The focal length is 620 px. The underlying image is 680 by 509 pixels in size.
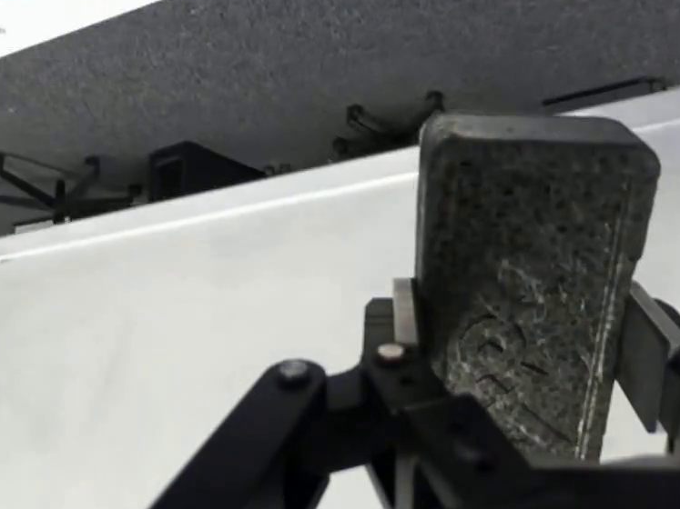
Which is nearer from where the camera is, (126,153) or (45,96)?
(45,96)

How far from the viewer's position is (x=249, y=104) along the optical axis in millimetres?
2438

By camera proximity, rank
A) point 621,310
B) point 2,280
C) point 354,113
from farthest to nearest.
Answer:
point 354,113 → point 2,280 → point 621,310

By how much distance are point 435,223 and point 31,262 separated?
44.0cm

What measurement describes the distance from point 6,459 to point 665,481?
487 mm

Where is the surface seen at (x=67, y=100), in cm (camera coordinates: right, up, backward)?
(-98.3, 56.4, -234.3)

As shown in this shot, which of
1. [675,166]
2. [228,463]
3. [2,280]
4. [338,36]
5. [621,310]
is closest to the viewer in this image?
[228,463]

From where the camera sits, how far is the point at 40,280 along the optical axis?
489mm

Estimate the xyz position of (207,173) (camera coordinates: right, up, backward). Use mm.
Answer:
(-561, 350, -2711)

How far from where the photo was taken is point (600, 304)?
5.59 inches

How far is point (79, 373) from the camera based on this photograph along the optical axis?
1.491 ft

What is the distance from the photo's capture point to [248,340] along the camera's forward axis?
15.67 inches

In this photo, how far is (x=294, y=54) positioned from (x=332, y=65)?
0.486 feet

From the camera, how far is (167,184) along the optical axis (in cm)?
266.3

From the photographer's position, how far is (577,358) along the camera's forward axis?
0.147 m

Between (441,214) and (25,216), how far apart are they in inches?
124.68

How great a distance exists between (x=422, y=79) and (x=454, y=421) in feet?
7.615

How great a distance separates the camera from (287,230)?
0.401 m

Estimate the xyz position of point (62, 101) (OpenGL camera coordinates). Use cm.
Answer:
(-100.1, 55.9, -234.1)

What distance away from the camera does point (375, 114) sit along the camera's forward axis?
255.6 centimetres

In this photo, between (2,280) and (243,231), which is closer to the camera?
(243,231)

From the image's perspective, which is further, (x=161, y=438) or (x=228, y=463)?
(x=161, y=438)

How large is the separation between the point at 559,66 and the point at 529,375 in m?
2.344
